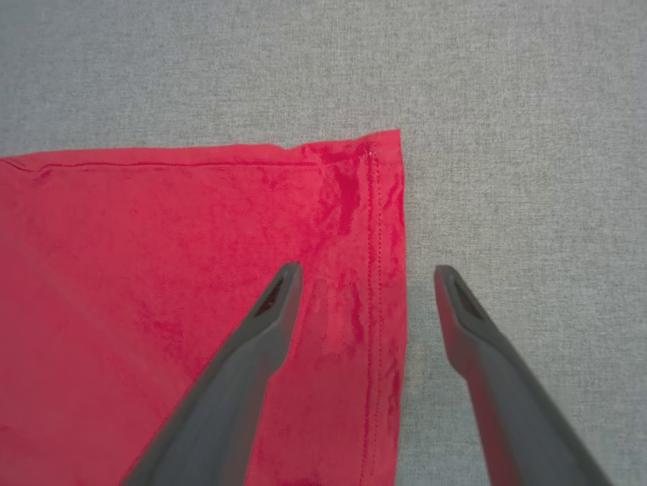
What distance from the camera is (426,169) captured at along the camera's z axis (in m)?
0.165

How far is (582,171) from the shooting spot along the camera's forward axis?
0.507ft

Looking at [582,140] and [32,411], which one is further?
[32,411]

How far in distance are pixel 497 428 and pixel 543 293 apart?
0.116m

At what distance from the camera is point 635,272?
0.479 feet

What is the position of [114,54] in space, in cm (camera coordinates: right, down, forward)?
(-12.3, -11.1, 20.2)

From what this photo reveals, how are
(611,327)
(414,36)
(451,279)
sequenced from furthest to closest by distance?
(414,36)
(611,327)
(451,279)

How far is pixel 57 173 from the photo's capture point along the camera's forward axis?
193mm

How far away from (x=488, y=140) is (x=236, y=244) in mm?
140

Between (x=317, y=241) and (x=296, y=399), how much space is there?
7.7cm

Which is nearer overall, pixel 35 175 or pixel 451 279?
pixel 451 279

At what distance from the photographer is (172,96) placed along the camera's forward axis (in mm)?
191

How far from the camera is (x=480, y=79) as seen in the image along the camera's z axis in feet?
0.550

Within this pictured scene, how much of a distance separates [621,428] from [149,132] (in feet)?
0.934

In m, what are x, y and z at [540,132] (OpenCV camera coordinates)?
(0.111, -0.057, 0.160)

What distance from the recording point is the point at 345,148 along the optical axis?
0.163 metres

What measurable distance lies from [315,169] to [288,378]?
10.3 centimetres

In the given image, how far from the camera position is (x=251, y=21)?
0.192m

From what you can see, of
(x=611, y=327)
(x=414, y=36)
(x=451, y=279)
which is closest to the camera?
(x=451, y=279)

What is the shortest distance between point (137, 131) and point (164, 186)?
0.038 meters

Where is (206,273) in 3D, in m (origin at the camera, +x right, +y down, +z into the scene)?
(-0.060, 0.015, 0.176)

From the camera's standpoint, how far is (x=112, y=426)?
0.178 m
